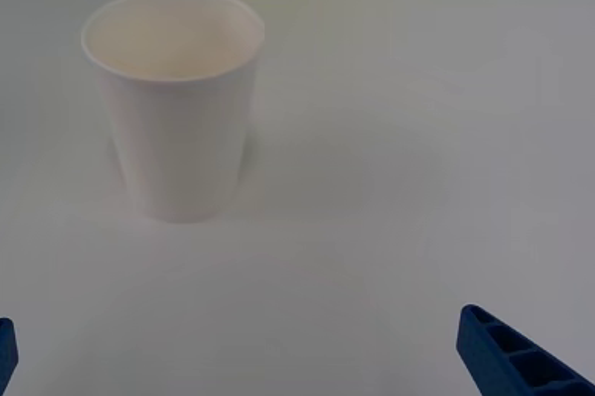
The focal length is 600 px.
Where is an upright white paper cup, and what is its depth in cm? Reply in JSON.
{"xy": [173, 101], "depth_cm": 21.2}
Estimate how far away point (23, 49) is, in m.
0.38
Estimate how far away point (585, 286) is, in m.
0.25
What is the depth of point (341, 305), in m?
0.24
